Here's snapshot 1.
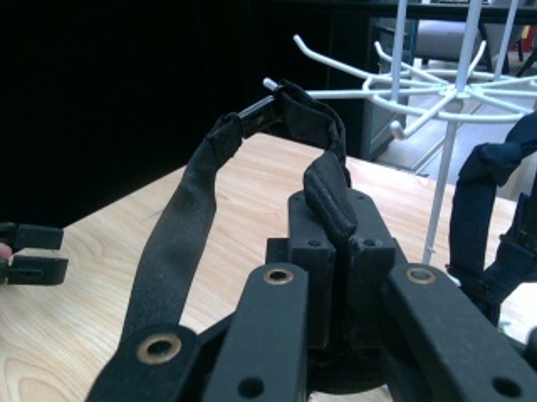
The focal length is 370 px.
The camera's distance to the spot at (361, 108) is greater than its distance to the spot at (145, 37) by 44.0 centimetres.
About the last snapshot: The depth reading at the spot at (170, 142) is 120.6 centimetres.
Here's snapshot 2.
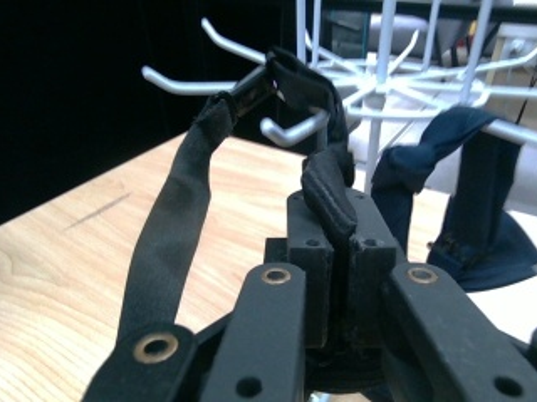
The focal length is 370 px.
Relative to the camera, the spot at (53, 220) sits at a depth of 44.2 centimetres.
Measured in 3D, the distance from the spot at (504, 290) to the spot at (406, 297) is 32.1 centimetres.
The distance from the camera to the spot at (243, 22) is 125.6 centimetres.
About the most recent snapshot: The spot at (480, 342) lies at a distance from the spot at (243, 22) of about 136.6 centimetres.
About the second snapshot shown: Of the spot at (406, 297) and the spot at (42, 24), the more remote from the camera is the spot at (42, 24).
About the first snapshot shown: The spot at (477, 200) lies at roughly 15.1 centimetres from the camera.
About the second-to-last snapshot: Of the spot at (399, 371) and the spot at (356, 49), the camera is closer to the spot at (399, 371).
